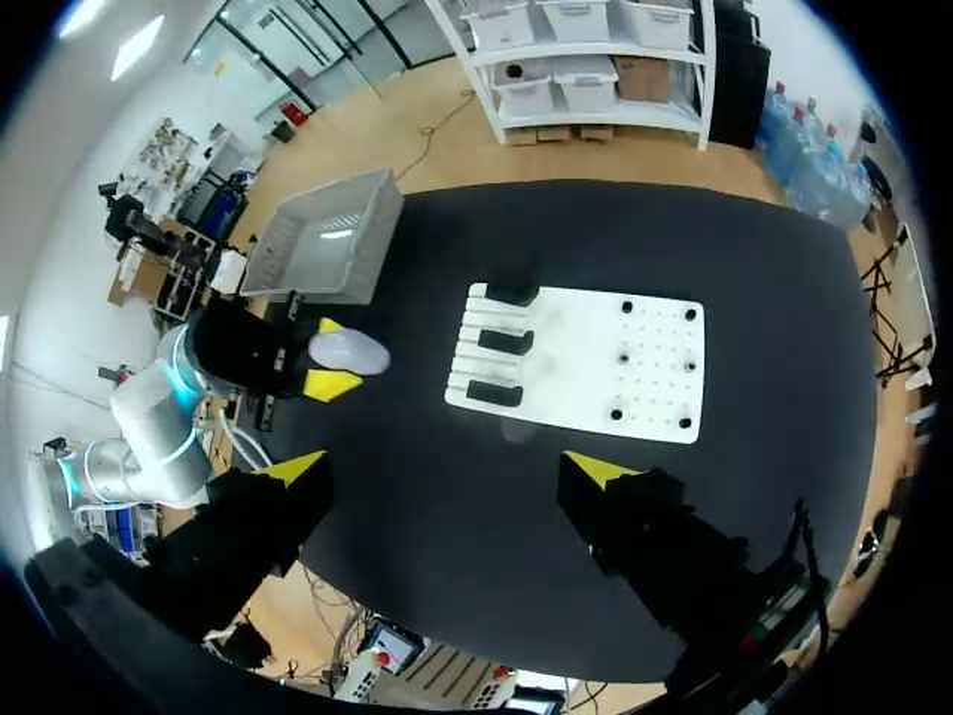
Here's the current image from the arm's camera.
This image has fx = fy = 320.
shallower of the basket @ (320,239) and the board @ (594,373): board
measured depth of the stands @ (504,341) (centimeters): 34.6
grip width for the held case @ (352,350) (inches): 1.1
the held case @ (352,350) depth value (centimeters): 20.3
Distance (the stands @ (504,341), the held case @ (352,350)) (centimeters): 18.8
